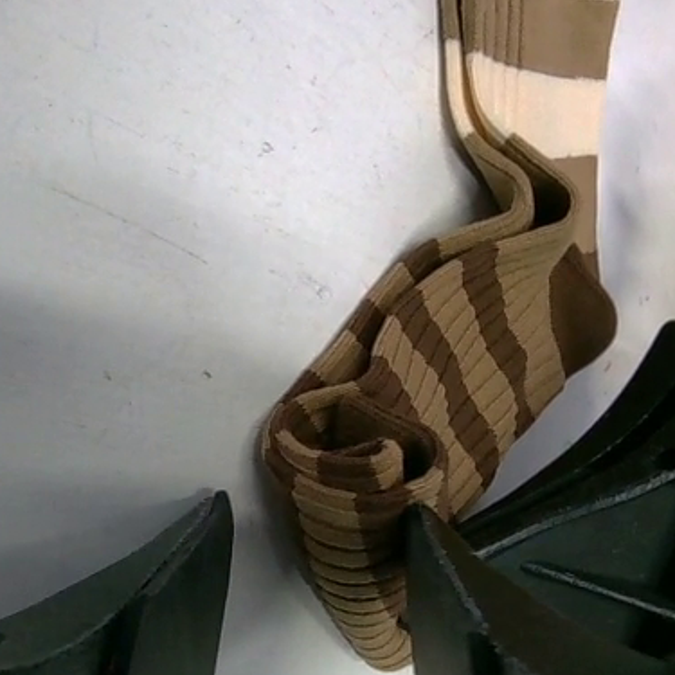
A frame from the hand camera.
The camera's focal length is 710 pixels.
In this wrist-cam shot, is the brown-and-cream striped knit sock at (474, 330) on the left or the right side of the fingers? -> Right.
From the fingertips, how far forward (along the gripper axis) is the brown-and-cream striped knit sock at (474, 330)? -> 6.5 centimeters.
